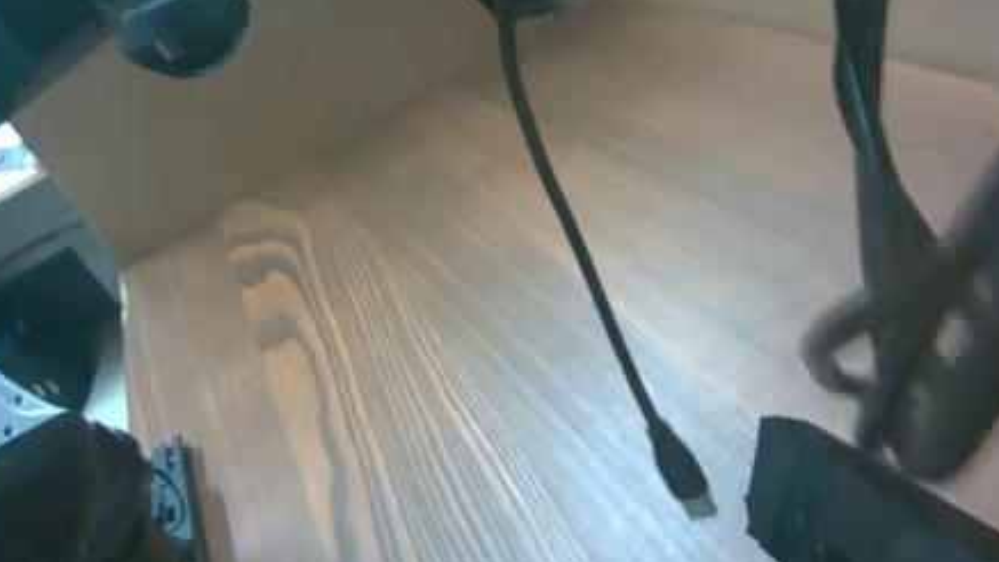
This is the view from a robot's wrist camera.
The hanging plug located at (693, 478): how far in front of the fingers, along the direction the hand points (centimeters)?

26 centimeters

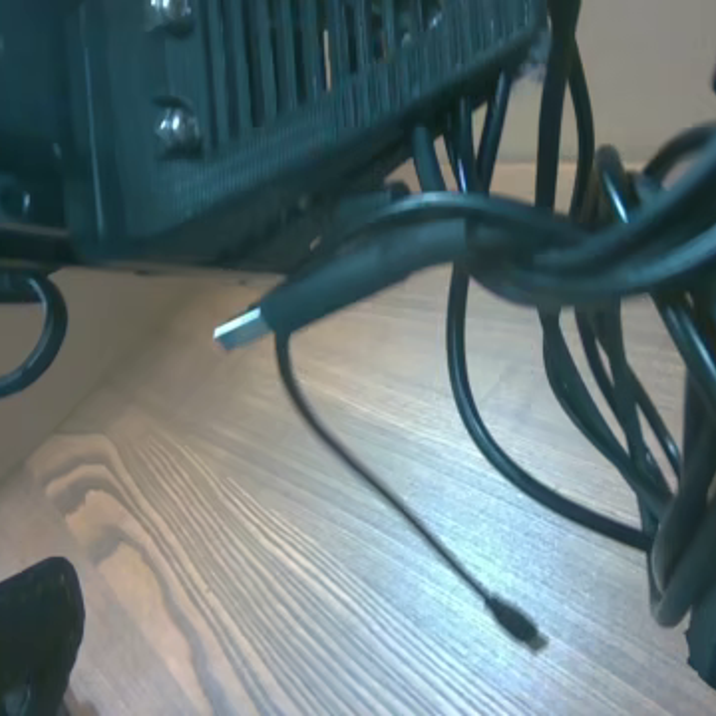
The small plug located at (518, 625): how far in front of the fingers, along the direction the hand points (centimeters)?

23 centimeters

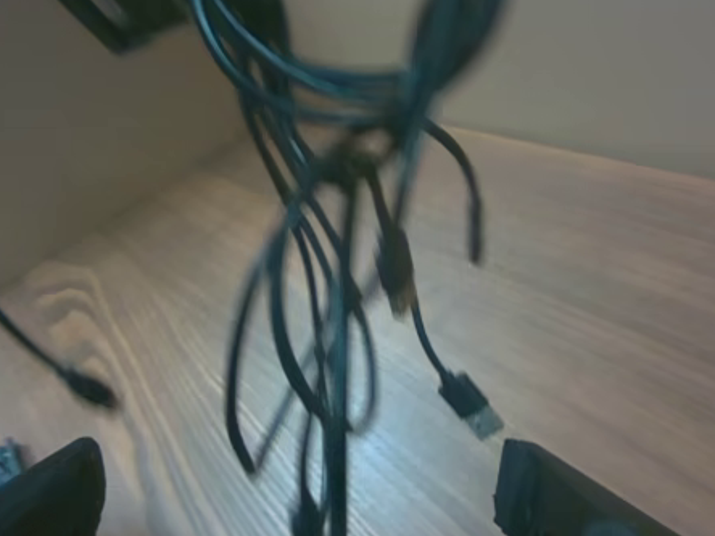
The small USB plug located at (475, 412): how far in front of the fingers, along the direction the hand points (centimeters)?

29 centimeters

